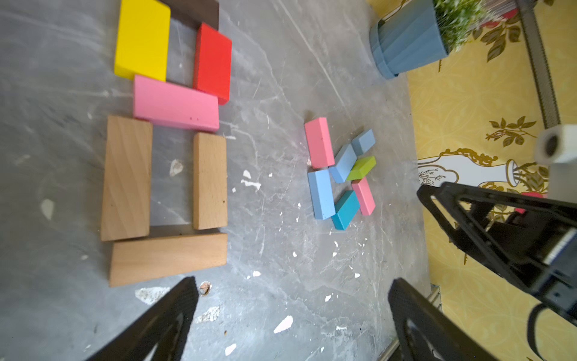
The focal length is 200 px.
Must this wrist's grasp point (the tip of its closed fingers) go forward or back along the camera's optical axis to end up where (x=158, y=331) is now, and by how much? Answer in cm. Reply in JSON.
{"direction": "back", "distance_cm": 2.2}

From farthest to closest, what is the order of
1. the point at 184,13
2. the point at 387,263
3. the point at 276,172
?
the point at 387,263 > the point at 276,172 > the point at 184,13

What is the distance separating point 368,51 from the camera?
0.46 m

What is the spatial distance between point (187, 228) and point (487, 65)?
817 millimetres

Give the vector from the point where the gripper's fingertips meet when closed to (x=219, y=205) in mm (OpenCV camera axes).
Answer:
(-61, -25, 78)

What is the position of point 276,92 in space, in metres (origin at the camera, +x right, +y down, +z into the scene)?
(-0.017, -0.094, 0.251)

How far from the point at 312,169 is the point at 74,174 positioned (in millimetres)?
225

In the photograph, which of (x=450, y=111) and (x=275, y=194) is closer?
(x=275, y=194)

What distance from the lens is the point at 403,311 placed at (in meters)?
0.09

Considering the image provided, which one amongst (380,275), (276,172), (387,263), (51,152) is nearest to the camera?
(51,152)

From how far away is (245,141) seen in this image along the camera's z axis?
213 millimetres

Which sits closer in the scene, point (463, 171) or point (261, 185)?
point (261, 185)

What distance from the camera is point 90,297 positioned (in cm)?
12.5

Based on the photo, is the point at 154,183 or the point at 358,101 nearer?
the point at 154,183

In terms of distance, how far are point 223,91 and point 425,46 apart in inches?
17.22

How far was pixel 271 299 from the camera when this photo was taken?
211 mm

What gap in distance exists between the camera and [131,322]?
0.448 feet

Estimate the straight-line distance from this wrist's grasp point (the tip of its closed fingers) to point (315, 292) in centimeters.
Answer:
18.6

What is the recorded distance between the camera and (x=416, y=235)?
0.53 meters

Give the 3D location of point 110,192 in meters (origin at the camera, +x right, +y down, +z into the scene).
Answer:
(-0.114, 0.011, 0.128)

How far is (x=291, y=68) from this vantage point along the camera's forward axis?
0.27m

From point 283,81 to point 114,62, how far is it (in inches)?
6.69

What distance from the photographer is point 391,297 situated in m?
0.10

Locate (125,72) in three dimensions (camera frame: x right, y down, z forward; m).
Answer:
(-0.118, -0.067, 0.144)

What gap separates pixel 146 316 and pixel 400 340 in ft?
0.33

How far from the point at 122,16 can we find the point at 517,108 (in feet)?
2.61

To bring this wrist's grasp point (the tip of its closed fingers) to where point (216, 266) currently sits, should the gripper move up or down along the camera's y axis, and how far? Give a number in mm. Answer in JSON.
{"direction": "down", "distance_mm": 20}
